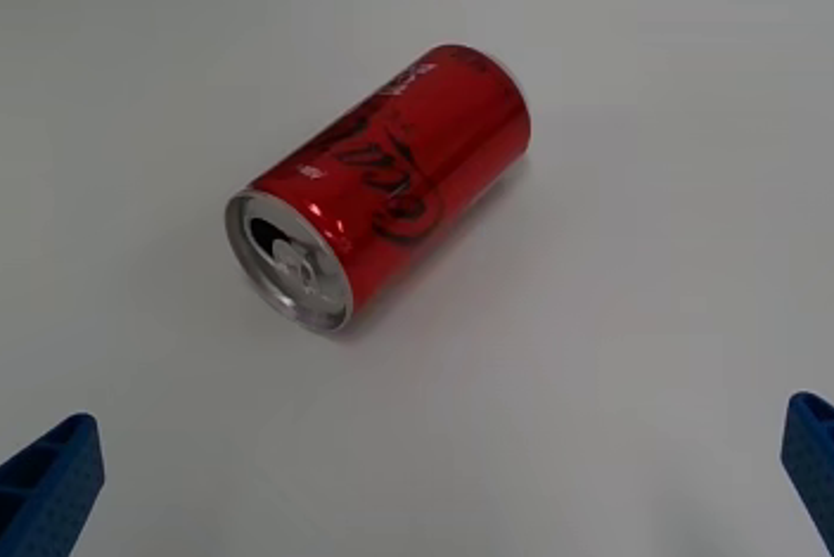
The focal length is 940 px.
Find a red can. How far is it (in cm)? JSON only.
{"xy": [342, 216], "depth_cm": 27.3}
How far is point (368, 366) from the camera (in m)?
0.287
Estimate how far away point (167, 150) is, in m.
0.377
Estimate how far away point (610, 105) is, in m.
0.390
